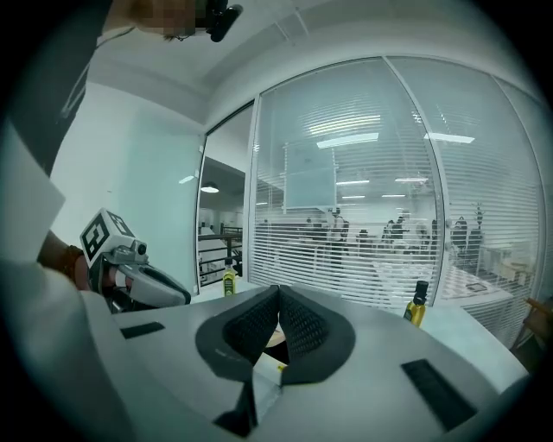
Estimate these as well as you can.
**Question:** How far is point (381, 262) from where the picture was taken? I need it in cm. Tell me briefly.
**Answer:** About 47.8 cm from the camera.

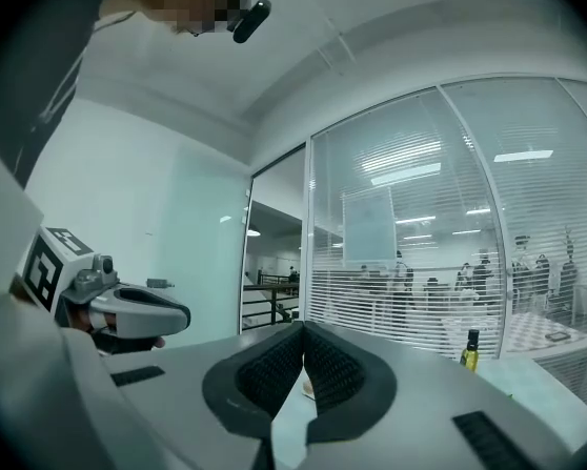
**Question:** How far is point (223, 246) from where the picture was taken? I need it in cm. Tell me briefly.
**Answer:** About 163.5 cm from the camera.

